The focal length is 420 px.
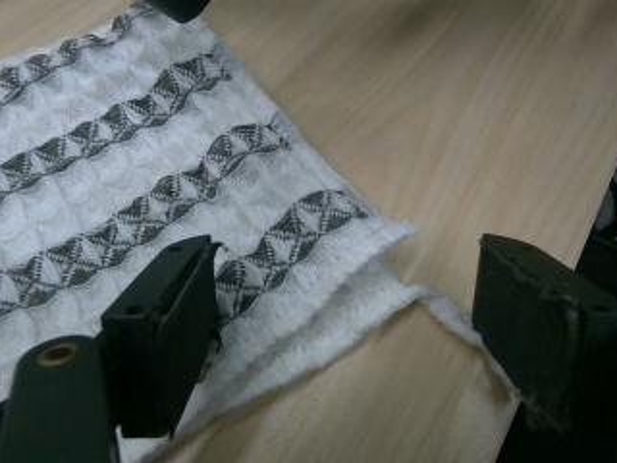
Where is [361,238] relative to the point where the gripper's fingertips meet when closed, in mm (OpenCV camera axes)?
(1, -6, -13)

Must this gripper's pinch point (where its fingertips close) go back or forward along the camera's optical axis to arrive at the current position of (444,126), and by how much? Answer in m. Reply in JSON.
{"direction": "forward", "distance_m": 0.021}

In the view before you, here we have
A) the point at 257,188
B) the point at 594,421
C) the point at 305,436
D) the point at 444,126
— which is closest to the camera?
the point at 594,421

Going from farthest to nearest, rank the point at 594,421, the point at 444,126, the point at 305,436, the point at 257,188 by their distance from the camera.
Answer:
the point at 444,126, the point at 257,188, the point at 305,436, the point at 594,421

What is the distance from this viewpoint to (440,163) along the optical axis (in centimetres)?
12.8

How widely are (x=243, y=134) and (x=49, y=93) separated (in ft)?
0.214

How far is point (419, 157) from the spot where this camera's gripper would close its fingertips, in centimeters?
4.1

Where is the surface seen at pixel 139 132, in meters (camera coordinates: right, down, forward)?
(-0.051, -0.030, 0.126)

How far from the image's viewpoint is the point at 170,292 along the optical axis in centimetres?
7.0

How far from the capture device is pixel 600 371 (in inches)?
2.40

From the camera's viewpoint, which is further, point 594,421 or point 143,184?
point 143,184

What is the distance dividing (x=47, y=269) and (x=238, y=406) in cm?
6.0

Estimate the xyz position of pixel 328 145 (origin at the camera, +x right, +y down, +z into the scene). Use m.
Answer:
(0.006, -0.027, 0.132)

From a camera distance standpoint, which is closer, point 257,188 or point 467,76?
point 257,188

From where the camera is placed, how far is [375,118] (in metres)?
0.137

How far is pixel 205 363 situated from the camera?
0.310ft

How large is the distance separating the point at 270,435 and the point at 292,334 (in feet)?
0.074

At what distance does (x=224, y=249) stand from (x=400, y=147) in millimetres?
63

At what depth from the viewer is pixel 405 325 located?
10.5cm

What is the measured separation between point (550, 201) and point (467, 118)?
0.122 feet

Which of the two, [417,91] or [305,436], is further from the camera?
[417,91]

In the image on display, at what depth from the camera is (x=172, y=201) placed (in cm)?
11.5

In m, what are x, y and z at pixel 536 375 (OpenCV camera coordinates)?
(0.039, 0.024, 0.070)

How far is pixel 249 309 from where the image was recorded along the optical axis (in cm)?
10.0

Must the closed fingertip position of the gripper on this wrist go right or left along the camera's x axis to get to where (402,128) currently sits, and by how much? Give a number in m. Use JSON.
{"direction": "right", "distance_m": 0.019}

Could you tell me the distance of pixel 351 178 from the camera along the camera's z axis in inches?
4.95

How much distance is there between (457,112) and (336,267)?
7.5 cm
